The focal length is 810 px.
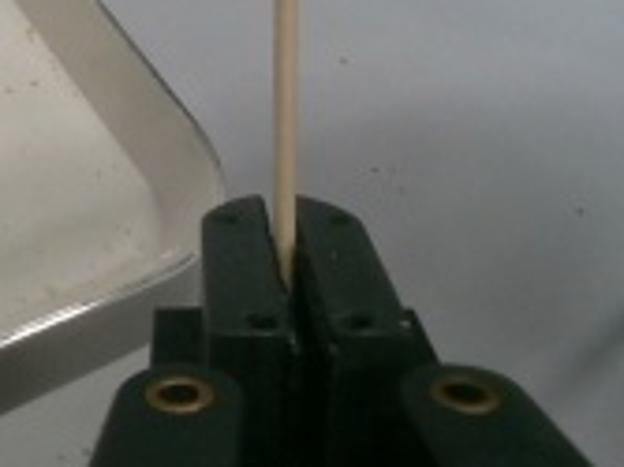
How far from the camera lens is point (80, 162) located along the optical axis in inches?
6.95

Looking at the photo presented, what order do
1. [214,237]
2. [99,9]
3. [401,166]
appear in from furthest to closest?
1. [401,166]
2. [99,9]
3. [214,237]

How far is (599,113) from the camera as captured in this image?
0.304 meters

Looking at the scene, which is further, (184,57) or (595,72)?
(595,72)

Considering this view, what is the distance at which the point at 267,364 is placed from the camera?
76 millimetres

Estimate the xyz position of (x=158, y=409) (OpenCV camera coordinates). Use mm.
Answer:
(-13, 15, 67)

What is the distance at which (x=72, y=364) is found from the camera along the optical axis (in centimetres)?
15.0

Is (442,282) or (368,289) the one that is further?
(442,282)

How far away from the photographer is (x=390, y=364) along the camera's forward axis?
2.98 inches

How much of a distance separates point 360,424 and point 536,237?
17.6cm

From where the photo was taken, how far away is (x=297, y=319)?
0.086 meters

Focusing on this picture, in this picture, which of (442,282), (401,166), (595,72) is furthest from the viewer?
(595,72)

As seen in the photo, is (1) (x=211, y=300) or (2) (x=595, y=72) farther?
(2) (x=595, y=72)

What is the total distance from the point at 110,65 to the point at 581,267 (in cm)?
14.4

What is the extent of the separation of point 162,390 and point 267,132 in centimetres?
15.2

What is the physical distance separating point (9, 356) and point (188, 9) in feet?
0.422

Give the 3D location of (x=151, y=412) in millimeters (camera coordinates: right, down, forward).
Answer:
(-14, 15, 67)

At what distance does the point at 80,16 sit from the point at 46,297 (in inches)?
2.92

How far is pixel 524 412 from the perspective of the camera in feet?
0.228

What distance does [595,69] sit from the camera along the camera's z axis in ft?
1.065

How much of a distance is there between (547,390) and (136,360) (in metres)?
0.103

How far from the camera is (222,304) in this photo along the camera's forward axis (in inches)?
3.15

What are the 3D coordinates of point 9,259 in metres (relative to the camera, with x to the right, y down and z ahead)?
(-0.060, 0.005, 0.153)
